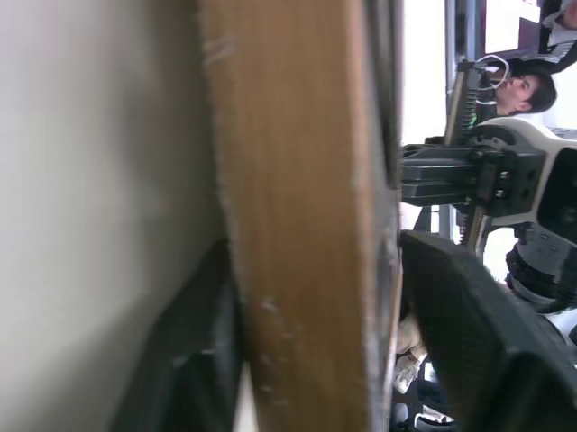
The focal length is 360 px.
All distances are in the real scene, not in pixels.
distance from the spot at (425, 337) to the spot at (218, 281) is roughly 0.05 m
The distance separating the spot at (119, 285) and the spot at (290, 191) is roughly 0.04 m.
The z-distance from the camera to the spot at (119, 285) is 0.07 m.
